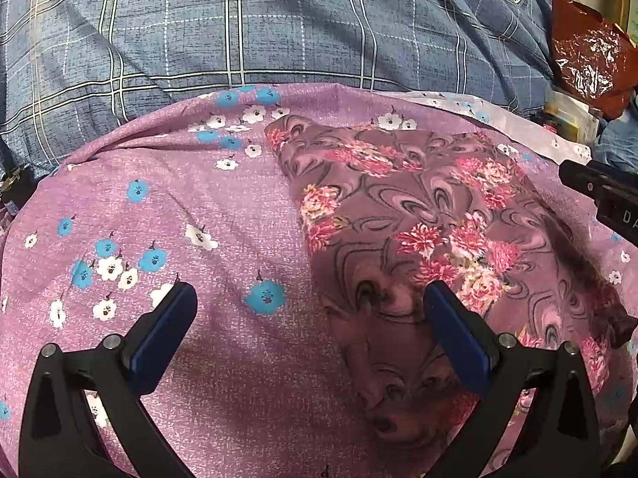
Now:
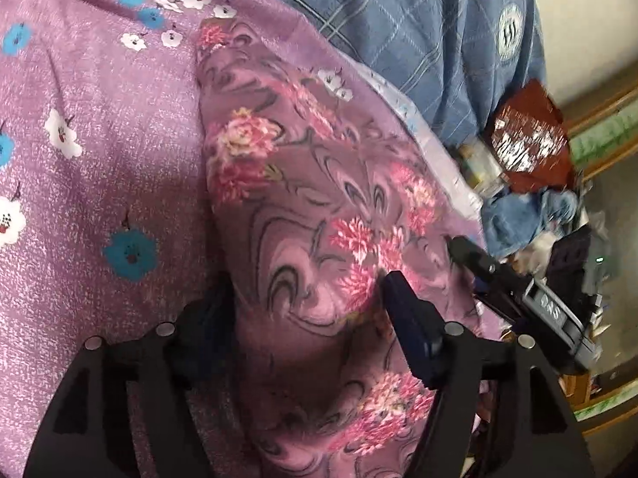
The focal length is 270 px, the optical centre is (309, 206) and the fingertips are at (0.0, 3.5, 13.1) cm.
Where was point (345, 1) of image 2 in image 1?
[361, 51]
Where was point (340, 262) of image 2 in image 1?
[409, 264]
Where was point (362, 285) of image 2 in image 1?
[435, 275]
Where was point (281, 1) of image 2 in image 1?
[315, 83]
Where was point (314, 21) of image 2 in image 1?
[350, 82]
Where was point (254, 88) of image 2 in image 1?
[313, 167]
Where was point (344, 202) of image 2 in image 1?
[403, 218]
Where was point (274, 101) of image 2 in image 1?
[329, 170]
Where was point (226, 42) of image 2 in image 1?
[287, 138]
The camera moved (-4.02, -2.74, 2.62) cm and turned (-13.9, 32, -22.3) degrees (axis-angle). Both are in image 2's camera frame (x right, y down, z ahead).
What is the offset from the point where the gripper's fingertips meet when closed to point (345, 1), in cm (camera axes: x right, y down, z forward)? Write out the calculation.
Match in image 1: (361, 51)
Lens distortion: too large to triangulate
Depth ≈ 21.0 cm
Right of the camera ≈ 3.6 cm
Down from the camera ≈ -20.4 cm
Offset = (right, down, depth) - fingertips = (3.6, -20.4, 21.0) - (0.0, 3.5, 13.1) = (3.6, -23.9, 7.9) cm
Between the fingers? no
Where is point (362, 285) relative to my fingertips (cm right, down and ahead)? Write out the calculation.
Match in image 1: (435, 275)
Lens distortion: too large to triangulate
Depth ≈ 11.1 cm
Right of the camera ≈ 2.3 cm
Down from the camera ≈ 3.4 cm
Offset = (right, down, depth) - fingertips = (2.3, 3.4, 11.1) - (0.0, 3.5, 13.1) = (2.3, -0.1, -2.0) cm
Between the fingers? maybe
